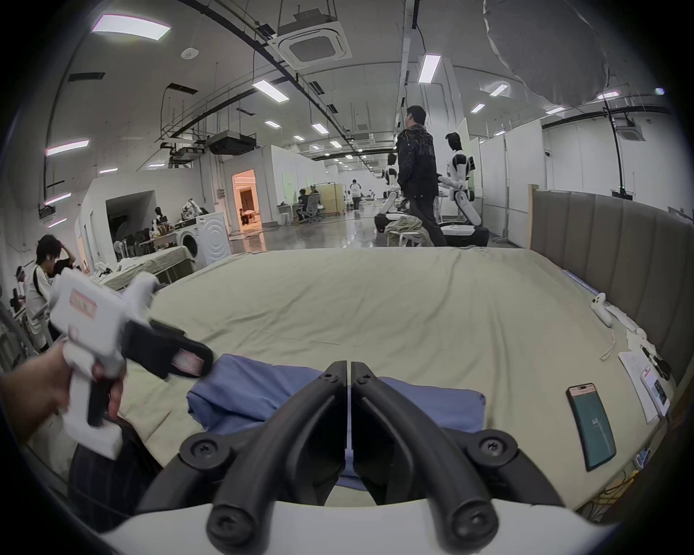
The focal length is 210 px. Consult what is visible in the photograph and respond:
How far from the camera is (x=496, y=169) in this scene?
8.479ft

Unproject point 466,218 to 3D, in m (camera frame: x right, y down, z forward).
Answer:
(1.580, -0.779, 2.347)

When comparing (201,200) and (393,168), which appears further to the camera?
(201,200)

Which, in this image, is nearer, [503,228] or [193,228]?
[193,228]

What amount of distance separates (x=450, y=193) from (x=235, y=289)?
2.58 meters

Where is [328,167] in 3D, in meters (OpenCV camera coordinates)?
(-0.721, -4.409, 7.450)

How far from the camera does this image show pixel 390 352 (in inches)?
14.10

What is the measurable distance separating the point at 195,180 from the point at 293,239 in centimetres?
529.2

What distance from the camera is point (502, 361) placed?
28.1cm

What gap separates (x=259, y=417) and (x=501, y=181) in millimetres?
3943

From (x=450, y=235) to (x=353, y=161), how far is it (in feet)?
21.51

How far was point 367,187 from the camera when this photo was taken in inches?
297.40

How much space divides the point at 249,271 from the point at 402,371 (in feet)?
2.76

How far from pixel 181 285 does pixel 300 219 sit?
6.75 metres

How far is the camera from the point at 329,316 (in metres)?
0.49

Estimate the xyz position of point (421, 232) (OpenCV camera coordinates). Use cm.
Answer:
(58.0, -35.4, 151.3)

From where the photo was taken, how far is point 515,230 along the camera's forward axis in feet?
7.75

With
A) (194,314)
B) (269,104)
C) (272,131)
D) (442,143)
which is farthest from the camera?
(272,131)

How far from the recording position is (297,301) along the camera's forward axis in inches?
22.84

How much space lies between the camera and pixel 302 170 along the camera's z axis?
7.59 m

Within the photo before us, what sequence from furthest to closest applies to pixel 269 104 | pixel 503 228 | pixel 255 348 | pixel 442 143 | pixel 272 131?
pixel 272 131, pixel 269 104, pixel 442 143, pixel 503 228, pixel 255 348

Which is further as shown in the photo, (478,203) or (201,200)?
(201,200)

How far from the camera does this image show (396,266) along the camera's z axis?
79.3cm
